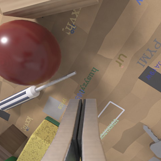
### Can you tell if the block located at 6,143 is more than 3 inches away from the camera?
Yes

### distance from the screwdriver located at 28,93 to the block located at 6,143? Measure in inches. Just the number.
3.4

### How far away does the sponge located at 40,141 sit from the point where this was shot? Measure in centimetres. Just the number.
14.4

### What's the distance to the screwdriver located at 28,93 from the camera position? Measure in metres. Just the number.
0.149

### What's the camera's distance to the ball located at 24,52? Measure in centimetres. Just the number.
8.8

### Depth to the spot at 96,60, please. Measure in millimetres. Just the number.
127

